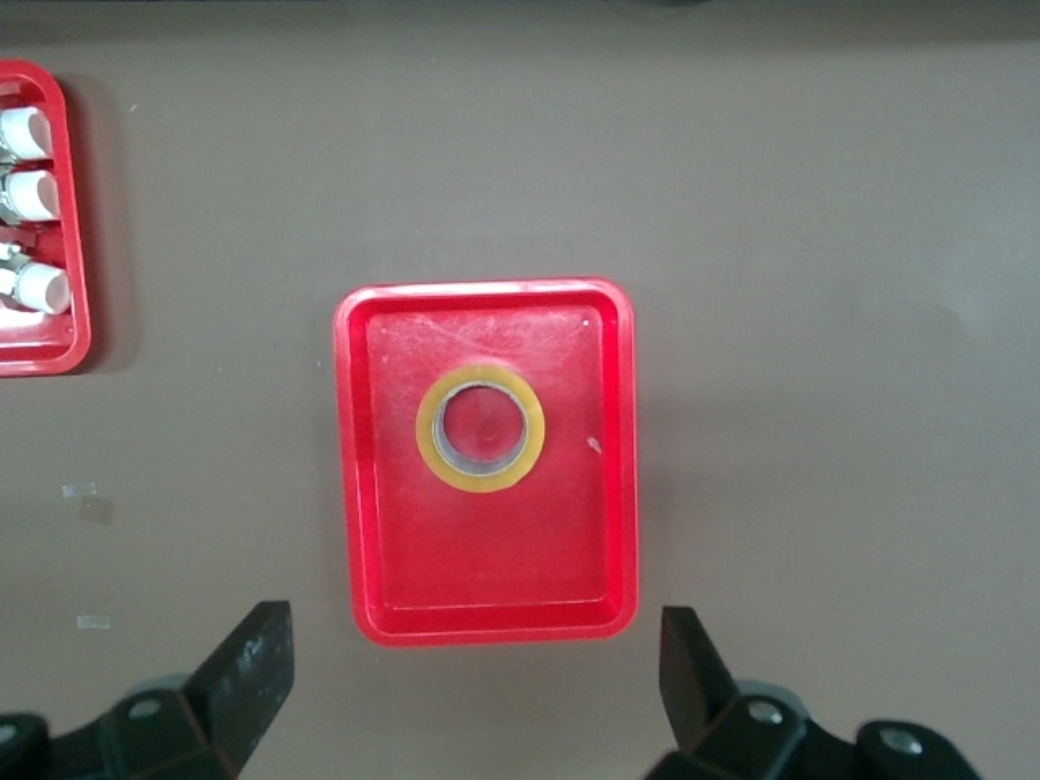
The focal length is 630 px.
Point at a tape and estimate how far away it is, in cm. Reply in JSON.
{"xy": [463, 472], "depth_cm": 54.7}
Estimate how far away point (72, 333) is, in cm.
56.1
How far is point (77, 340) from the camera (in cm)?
54.9
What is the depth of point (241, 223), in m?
0.572
